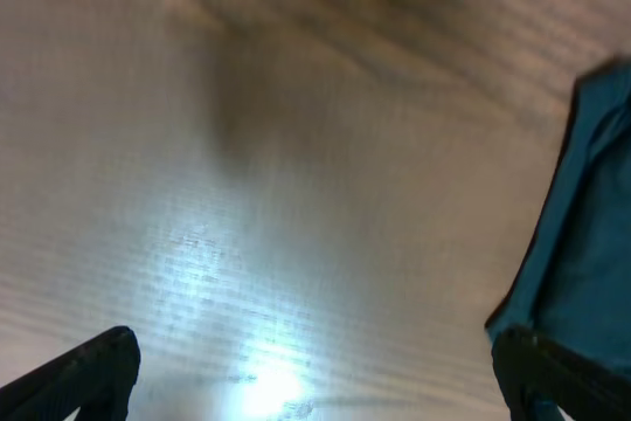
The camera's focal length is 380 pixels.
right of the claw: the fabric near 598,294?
yes
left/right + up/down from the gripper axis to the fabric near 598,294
18 centimeters right, 8 centimeters down
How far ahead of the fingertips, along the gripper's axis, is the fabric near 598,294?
12 centimeters
